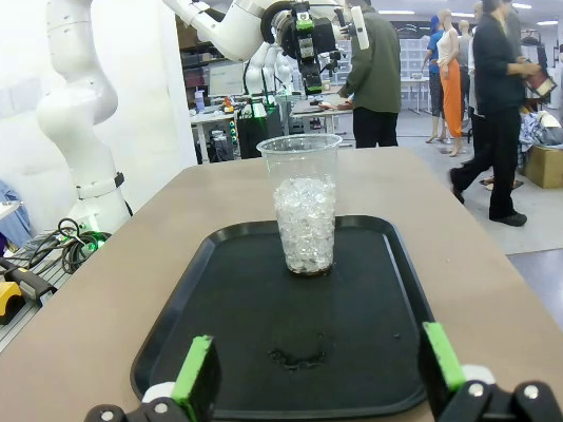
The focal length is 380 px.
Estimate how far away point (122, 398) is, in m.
0.27
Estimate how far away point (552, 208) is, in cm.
236.8
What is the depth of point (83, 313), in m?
0.40
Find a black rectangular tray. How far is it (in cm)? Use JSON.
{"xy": [313, 348], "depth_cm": 30.6}
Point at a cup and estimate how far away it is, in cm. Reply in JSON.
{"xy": [299, 159], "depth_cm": 35.6}
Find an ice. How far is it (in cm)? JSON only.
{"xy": [304, 198], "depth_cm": 37.5}
